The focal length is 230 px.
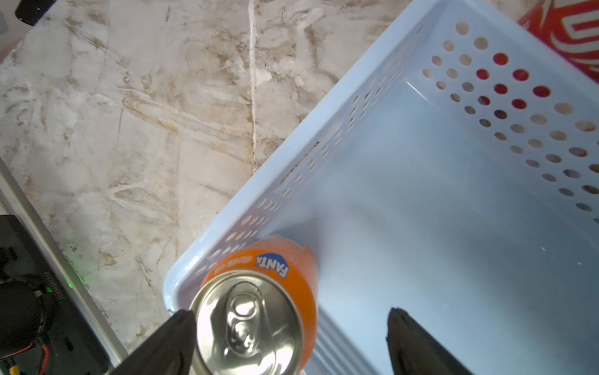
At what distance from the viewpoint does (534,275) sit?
193mm

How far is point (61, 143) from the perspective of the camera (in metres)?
0.25

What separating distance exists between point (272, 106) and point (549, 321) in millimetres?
290

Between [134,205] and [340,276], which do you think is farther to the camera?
[134,205]

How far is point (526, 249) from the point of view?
19.5cm

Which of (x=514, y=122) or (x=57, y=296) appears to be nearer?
(x=514, y=122)

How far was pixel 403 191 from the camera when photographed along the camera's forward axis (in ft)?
0.69

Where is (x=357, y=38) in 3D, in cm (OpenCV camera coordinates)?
(5.7, -13.6, 22.9)

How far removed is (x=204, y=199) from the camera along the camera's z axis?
0.23 meters

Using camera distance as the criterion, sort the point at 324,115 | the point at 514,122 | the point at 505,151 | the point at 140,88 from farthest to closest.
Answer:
the point at 140,88 → the point at 505,151 → the point at 514,122 → the point at 324,115

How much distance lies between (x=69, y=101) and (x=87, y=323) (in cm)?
22.9

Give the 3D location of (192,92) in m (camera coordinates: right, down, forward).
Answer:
(-0.114, -0.094, 0.241)

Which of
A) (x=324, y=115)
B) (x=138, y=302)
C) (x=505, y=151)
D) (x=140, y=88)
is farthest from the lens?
(x=140, y=88)

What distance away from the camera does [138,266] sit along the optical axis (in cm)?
23.0

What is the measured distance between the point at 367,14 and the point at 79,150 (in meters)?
0.34

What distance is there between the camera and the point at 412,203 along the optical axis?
20.7 cm

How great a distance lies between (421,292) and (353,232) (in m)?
0.07

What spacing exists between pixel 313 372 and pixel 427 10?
0.27 metres

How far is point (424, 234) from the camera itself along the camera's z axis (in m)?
0.20

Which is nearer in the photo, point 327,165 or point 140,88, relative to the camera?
point 327,165

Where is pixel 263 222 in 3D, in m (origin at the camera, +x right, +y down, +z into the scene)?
(-0.031, 0.028, 0.195)

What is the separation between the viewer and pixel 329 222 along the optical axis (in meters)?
0.21
